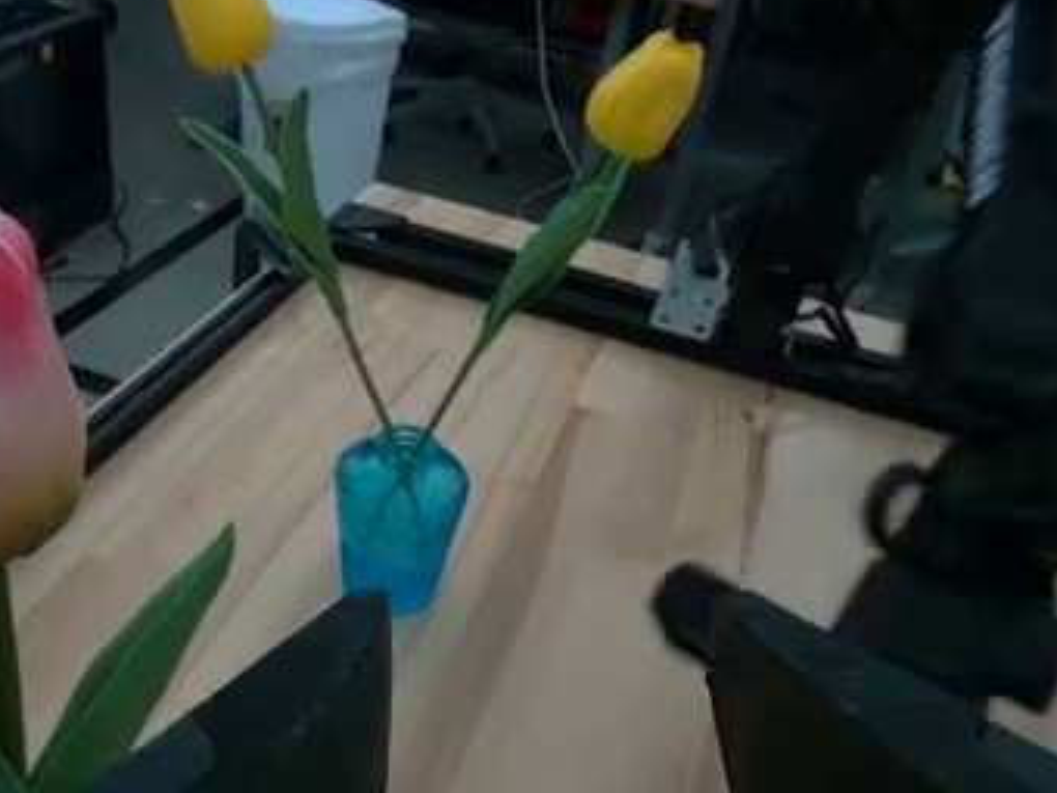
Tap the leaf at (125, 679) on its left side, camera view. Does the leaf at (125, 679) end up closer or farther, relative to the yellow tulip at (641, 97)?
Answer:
closer
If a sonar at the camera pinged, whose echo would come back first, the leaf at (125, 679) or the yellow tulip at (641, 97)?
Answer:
the leaf
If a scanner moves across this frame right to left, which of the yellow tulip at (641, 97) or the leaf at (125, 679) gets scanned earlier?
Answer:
the yellow tulip
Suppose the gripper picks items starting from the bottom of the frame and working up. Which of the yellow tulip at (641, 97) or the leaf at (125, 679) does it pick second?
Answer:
the yellow tulip
